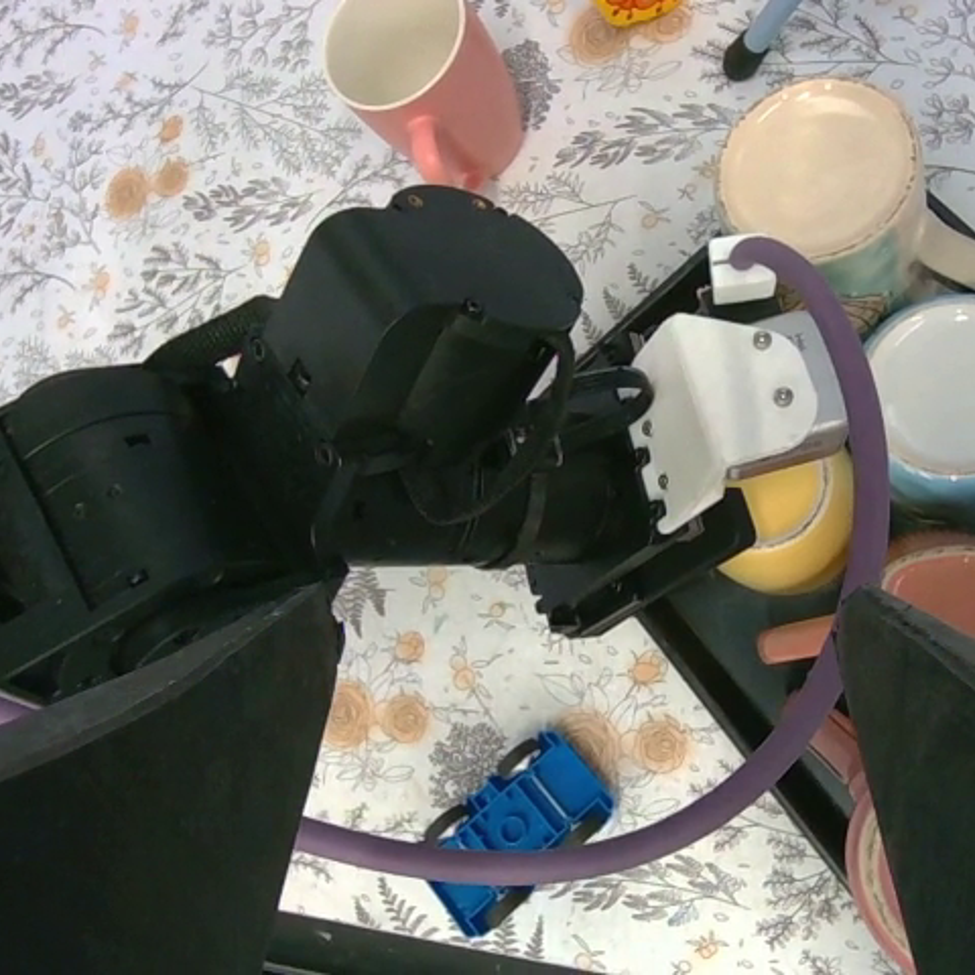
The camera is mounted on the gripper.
> Say someone nudges the black tray near [709, 620] straight away from the middle of the picture. Would it slide right or left?
right
> Suppose the image were accidentally flipped horizontally. Would the cream patterned mug near [823, 187] then show up to the left or right of the pink mug near [411, 102]?
left
> If a laser dot intended for the pink mug near [411, 102] fell on the cream patterned mug near [823, 187], would the dot be off to the left or right of where it should be?
right
> If the camera had to dodge the black tray near [709, 620], which way should it dodge, right or left?
left
